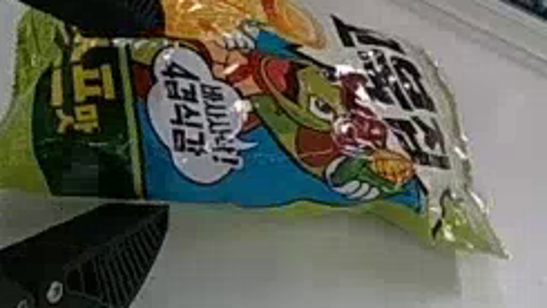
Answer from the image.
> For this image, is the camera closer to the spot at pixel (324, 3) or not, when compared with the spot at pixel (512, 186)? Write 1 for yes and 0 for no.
0
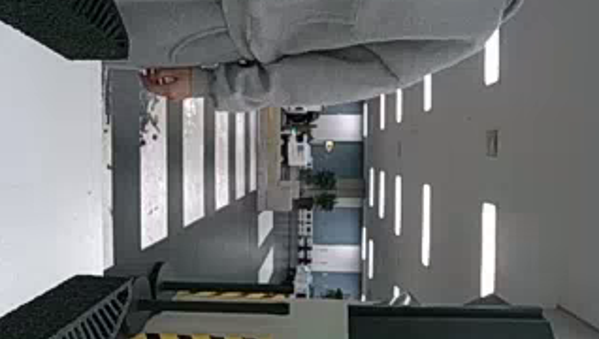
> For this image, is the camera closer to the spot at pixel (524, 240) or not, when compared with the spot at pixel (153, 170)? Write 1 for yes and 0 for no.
0
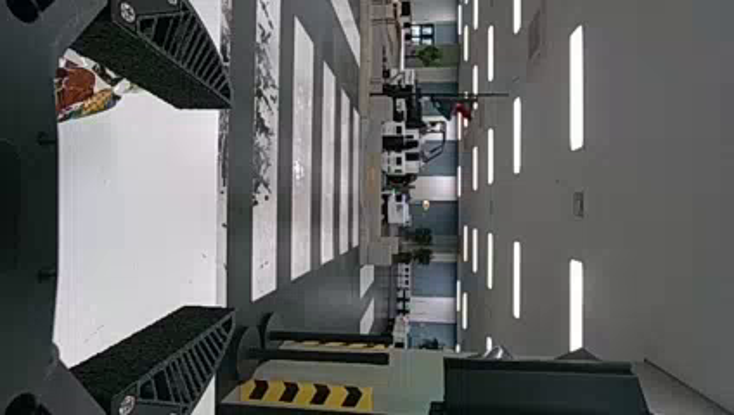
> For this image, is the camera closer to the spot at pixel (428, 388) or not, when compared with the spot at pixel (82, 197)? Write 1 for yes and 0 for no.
0
